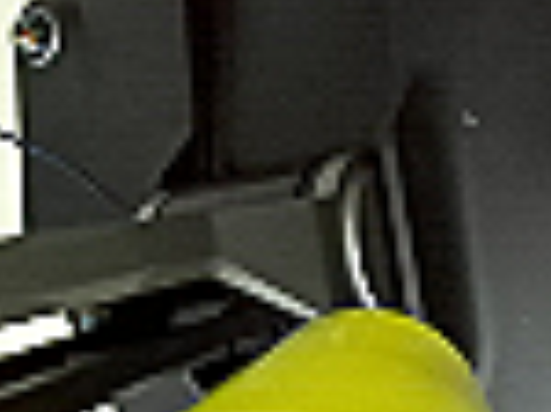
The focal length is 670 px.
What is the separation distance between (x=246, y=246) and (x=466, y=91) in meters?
0.194

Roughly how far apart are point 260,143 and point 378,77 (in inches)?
4.87

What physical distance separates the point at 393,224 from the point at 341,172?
0.045 metres

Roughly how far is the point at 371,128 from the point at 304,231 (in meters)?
0.166

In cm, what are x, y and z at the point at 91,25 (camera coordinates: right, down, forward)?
(-16.6, -16.8, 66.7)

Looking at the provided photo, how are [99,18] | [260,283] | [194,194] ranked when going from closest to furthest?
[260,283], [194,194], [99,18]

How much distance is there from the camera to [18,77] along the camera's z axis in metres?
0.727

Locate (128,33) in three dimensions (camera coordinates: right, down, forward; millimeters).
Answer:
(-128, -156, 638)

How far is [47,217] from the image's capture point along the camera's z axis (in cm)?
69.2

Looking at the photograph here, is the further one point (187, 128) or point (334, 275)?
point (187, 128)

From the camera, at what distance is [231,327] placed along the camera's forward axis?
0.350 metres

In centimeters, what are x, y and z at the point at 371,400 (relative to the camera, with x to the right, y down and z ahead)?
(1.7, 3.5, 11.6)

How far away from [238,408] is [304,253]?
9.72 inches

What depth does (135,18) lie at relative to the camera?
2.080 feet

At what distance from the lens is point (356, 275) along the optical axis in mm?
378

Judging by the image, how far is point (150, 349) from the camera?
31.4cm

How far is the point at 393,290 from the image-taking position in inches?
15.72

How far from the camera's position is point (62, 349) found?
33.6 centimetres

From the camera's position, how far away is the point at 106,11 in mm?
656

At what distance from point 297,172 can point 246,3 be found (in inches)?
9.42

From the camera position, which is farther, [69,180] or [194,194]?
[69,180]

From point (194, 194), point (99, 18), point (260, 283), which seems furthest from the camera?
point (99, 18)
